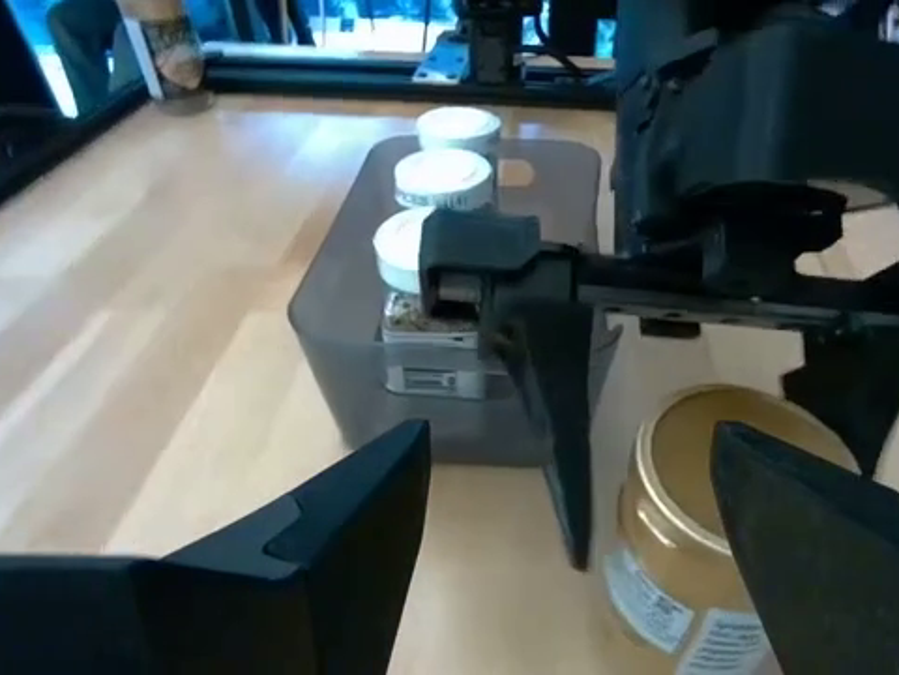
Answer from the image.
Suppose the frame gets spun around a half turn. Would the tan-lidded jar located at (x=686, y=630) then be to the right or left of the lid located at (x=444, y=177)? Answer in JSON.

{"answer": "left"}

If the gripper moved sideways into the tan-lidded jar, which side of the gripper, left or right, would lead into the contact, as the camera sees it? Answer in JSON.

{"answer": "right"}

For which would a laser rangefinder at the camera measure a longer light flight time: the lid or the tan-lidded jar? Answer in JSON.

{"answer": "the lid"}

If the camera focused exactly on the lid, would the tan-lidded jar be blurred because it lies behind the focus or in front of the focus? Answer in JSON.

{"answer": "in front of the focus"}

